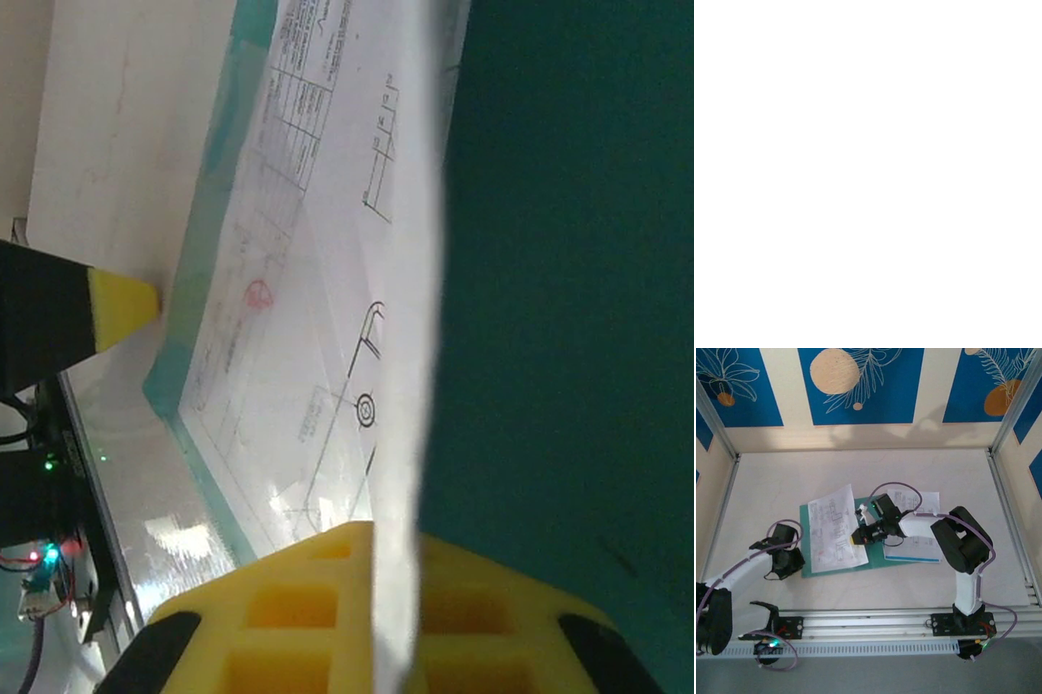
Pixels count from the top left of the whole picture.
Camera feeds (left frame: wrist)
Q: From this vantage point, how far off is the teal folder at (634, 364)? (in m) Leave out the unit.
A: 0.095
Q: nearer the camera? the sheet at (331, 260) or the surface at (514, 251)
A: surface at (514, 251)
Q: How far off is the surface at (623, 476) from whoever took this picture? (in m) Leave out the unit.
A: 0.097
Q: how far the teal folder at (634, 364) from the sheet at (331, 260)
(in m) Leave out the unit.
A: 0.091
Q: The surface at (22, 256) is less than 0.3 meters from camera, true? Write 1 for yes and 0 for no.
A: 1
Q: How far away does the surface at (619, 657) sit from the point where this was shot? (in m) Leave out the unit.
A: 0.054
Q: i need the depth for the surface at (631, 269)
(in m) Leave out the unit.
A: 0.096
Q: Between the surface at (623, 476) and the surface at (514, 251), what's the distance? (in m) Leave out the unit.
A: 0.048
